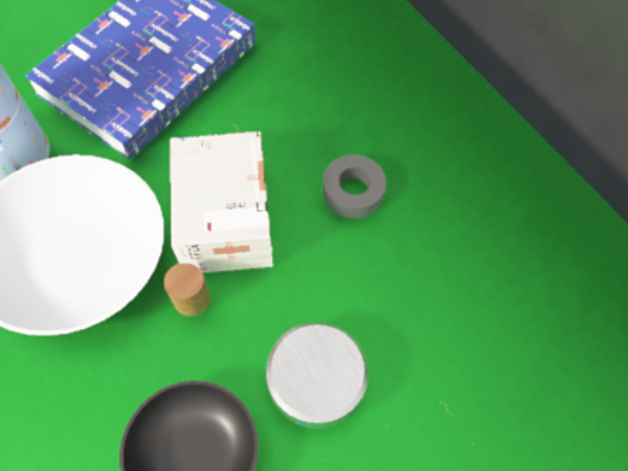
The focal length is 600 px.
How far is the bowl at (189, 451) from where the picture was taken in centimeters? Leave out the unit. 49
How far is the point at (74, 168) from where the picture was taken in centimeters? Leave out the unit. 58
How far is the point at (176, 139) from where the picture was taken in centimeters? Leave out the unit. 56
How far is the book at (142, 61) from where the picture was taken in centimeters? Leave out the unit. 65
How far is the point at (258, 317) from where the picture was taken in centimeters? Leave out the unit. 55
How far is the point at (57, 380) from where the picture was taken in centimeters? Leave out the unit. 52
What depth does the camera see the point at (135, 244) at in centimeters? Leave out the unit. 57
